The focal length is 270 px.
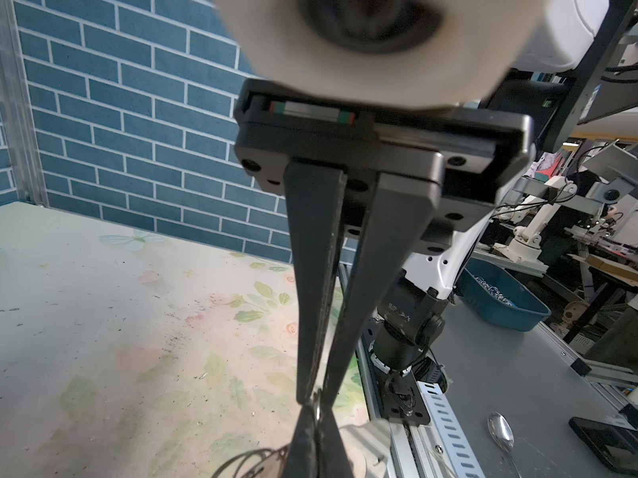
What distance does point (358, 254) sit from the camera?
0.289 feet

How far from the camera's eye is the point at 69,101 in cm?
52.9

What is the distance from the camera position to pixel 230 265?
0.55m

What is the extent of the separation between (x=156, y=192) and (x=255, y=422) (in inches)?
20.14

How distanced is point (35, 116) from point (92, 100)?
4.77 inches

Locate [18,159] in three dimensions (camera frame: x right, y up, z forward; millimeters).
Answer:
(-599, 149, 538)

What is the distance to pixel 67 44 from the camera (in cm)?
49.8

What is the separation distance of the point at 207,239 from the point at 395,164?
0.63 metres

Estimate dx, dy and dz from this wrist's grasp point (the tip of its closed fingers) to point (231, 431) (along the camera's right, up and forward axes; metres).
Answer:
(-0.094, -0.139, 0.186)

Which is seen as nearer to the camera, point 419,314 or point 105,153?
point 419,314

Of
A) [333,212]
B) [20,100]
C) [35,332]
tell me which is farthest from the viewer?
[20,100]

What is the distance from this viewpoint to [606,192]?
2.023ft

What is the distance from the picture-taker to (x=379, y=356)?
39.3 centimetres

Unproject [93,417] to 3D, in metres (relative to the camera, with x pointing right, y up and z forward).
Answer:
(-0.224, -0.166, 0.253)

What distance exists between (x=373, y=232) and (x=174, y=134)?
1.967 ft

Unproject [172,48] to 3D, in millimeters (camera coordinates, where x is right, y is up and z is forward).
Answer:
(-267, 322, 505)

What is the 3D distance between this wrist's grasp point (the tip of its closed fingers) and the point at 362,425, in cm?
29.3

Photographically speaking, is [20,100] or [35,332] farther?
[20,100]

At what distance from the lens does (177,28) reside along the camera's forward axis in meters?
0.49

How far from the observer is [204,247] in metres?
0.58

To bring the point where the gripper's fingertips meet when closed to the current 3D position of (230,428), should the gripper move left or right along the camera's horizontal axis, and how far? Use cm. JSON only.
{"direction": "left", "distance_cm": 9.5}

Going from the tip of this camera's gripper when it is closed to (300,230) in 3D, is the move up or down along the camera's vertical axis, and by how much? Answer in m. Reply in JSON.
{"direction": "up", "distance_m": 0.059}

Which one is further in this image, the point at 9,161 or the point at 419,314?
the point at 9,161

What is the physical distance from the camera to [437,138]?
0.09 metres

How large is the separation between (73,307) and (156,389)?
0.590 feet

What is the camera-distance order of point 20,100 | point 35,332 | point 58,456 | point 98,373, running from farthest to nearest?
point 20,100, point 35,332, point 98,373, point 58,456

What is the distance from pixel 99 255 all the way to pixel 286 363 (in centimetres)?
37.9
